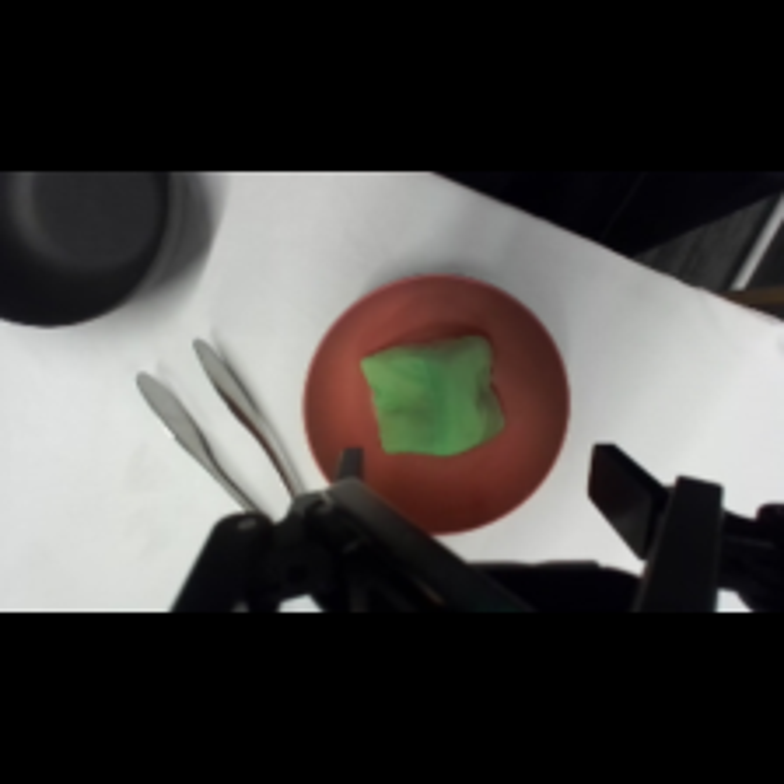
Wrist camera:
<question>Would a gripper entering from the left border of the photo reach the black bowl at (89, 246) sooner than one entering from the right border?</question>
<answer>yes</answer>
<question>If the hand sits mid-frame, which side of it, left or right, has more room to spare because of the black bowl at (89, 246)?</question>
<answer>right</answer>
